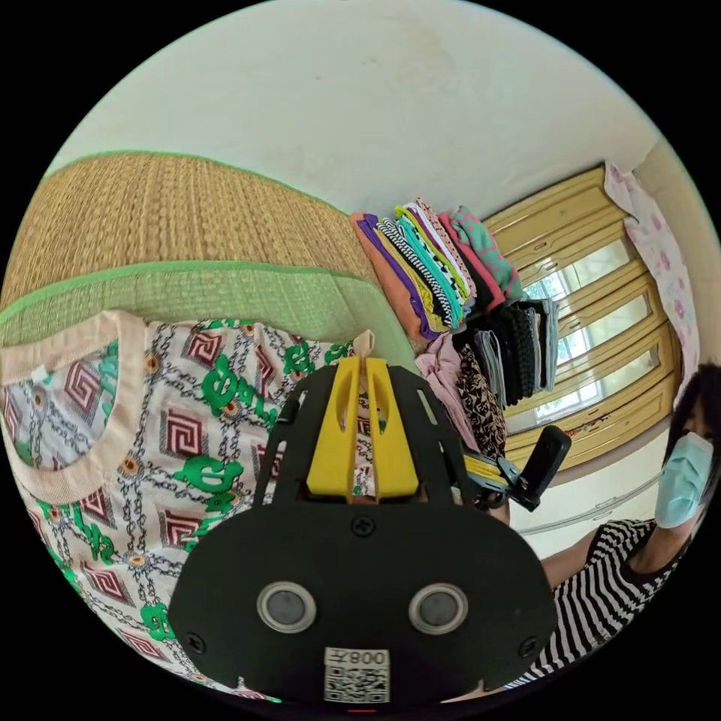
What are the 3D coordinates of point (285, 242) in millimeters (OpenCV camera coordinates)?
(-113, -180, 257)

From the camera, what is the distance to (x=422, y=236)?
1.387ft

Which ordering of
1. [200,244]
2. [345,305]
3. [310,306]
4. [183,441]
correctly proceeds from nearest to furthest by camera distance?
[183,441], [200,244], [310,306], [345,305]

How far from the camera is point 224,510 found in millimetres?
102

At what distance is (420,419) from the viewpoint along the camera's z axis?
0.085 m

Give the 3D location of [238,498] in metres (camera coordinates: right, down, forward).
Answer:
(-0.087, 0.090, 0.114)

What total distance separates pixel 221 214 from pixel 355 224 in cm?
36.6

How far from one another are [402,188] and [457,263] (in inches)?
12.33

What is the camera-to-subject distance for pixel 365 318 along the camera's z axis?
34.7 centimetres

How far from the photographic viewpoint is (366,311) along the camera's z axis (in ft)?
1.182

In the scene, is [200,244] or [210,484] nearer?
[210,484]

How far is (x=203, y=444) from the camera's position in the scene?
115mm

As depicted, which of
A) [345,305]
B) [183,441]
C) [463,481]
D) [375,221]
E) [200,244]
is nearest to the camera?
[463,481]

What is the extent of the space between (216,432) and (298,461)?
103mm

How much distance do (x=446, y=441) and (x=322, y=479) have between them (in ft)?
0.159

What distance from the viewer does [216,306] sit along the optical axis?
5.98 inches

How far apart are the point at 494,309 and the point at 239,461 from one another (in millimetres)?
891

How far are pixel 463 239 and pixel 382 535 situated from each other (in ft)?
2.671

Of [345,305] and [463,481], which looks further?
[345,305]

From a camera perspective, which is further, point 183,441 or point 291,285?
point 291,285

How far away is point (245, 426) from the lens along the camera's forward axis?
14.6cm

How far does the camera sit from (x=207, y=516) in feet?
0.296

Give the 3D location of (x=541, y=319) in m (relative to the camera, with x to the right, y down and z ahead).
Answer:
(0.707, -0.195, 0.652)
